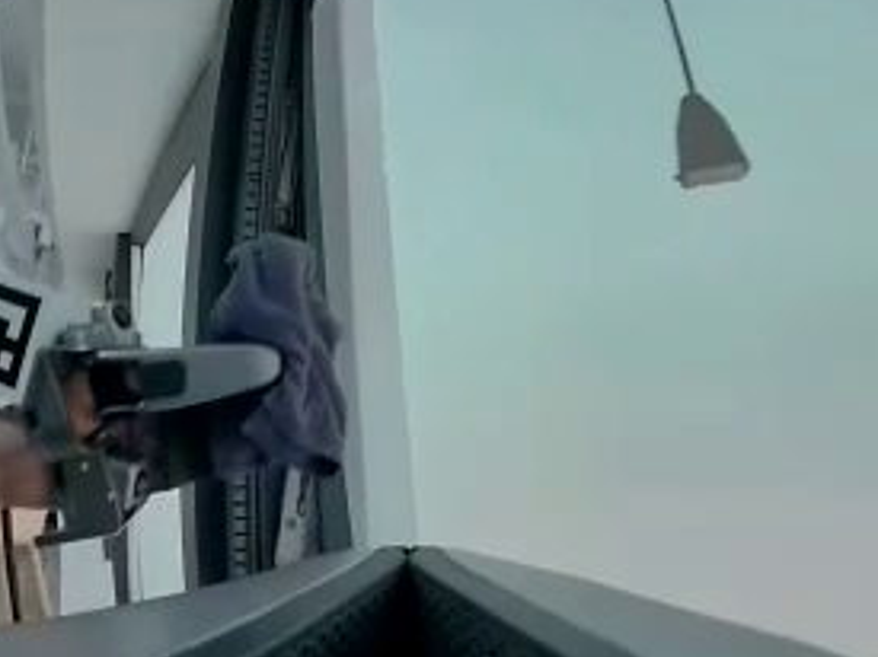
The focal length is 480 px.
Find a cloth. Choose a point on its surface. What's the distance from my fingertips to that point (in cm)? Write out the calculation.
Where the fingertips would meet: at (394, 551), depth ≈ 10.7 cm
Cloth: at (272, 304), depth ≈ 25.6 cm
Forward = object depth − fingertip depth = 25.6 − 10.7 = 14.9 cm
Right of the fingertips ≈ -7.6 cm
Down from the fingertips ≈ -6.4 cm
Total distance = √(forward² + right² + down²) = √(14.9² + (-7.6)² + (-6.4)²) = 17.9 cm
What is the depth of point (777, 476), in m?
0.214
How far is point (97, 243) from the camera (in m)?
1.779
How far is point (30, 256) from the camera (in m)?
2.454
